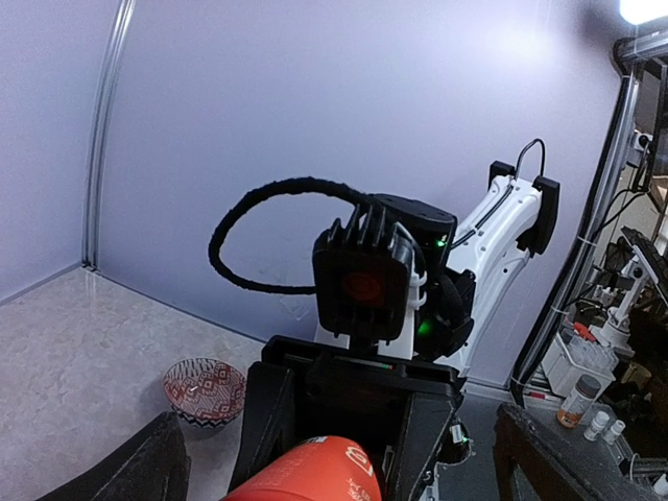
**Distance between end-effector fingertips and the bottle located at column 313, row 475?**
Something like 1.7 centimetres.

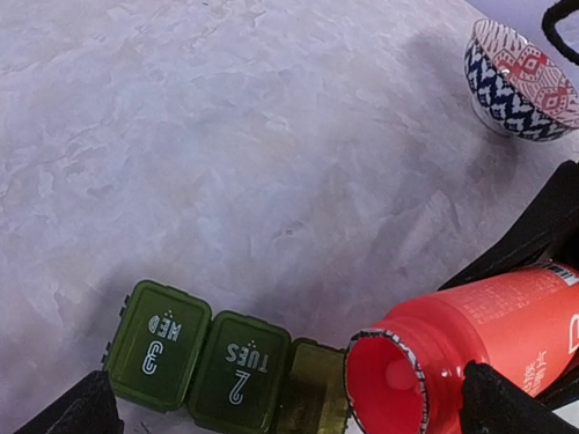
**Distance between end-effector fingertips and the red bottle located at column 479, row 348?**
Something like 5.3 centimetres.

